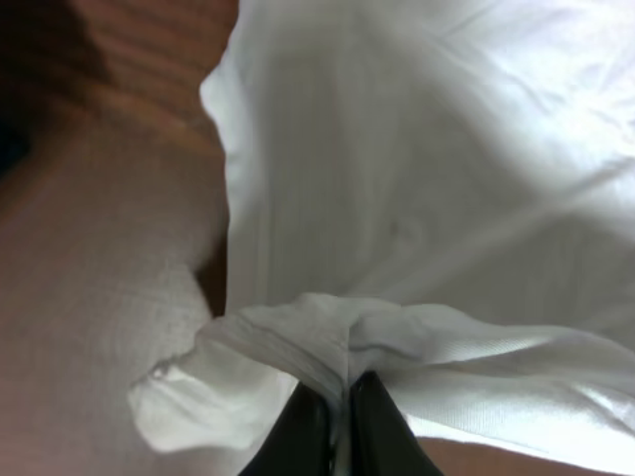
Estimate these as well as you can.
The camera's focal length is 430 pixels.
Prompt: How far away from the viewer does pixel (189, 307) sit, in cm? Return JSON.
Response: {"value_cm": 21}

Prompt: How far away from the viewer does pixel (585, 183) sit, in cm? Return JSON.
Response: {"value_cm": 21}

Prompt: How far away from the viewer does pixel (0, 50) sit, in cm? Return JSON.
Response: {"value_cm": 18}

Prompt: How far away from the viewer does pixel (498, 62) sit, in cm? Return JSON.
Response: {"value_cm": 20}

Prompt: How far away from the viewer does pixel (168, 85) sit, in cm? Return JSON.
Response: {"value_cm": 19}

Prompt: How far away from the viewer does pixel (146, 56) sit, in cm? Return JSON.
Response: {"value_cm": 19}

